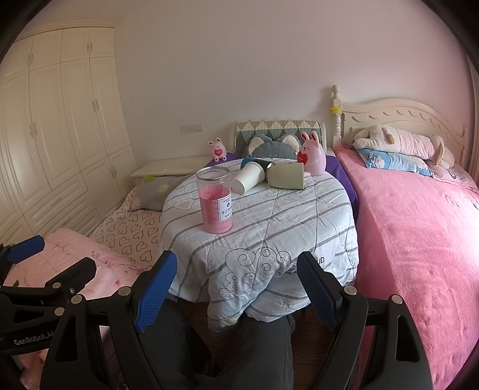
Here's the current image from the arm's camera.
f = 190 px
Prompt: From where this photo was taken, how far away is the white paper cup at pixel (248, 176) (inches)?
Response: 20.7 inches

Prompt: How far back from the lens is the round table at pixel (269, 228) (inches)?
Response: 15.2 inches

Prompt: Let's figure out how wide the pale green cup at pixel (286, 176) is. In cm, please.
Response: 7.6 centimetres

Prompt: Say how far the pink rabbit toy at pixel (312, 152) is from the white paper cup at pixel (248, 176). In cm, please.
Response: 23.0 centimetres

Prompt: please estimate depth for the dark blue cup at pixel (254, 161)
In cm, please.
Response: 58.2 centimetres

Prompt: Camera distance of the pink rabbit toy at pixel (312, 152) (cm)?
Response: 54.8 centimetres

